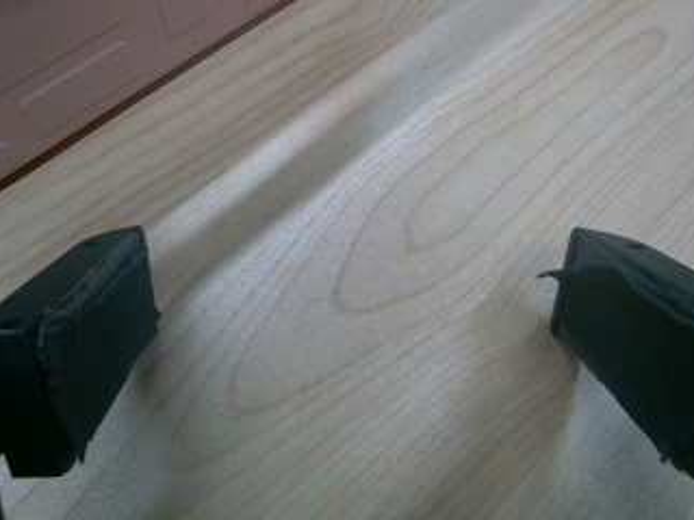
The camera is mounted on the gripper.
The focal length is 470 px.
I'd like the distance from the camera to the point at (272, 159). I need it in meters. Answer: About 0.115 meters.
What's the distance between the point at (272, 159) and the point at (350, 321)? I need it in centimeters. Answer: About 4.5 centimeters.
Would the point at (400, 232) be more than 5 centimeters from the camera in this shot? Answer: Yes.
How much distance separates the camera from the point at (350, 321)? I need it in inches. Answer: About 3.9 inches.
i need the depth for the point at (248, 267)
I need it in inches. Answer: About 4.1 inches.
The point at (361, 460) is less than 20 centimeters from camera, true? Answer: Yes.
